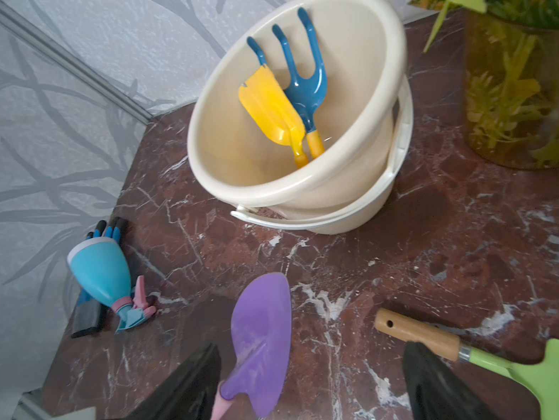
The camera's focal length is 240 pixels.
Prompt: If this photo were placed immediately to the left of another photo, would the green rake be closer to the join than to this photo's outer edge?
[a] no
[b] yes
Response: [b] yes

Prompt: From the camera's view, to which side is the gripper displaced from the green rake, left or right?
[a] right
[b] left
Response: [b] left

